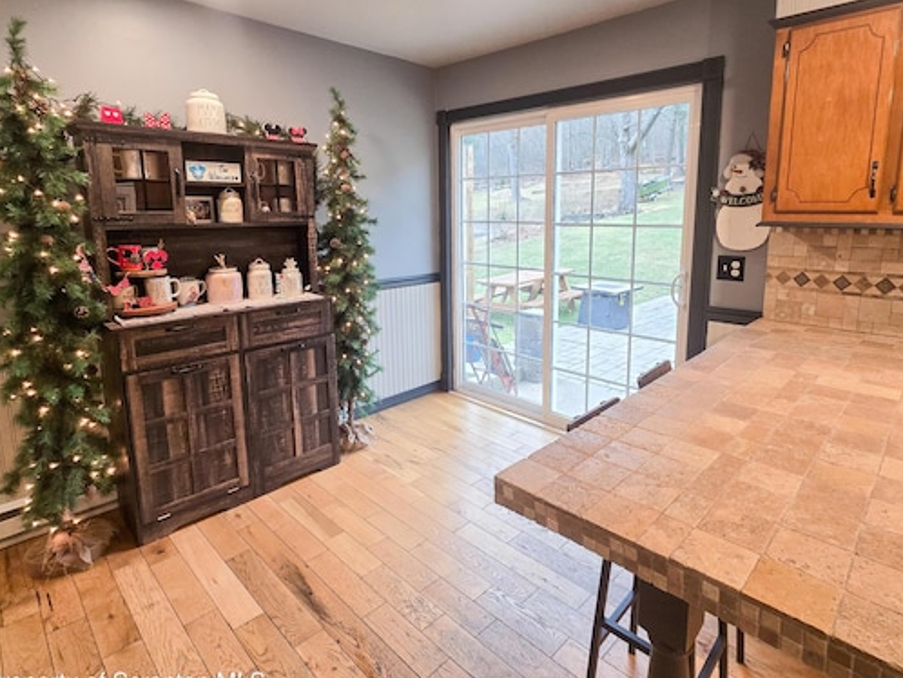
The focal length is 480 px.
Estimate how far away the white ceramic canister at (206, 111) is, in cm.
241.0
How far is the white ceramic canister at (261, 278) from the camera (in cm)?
265.8
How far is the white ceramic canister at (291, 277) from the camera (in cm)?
276.4
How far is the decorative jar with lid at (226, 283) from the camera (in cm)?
254.3
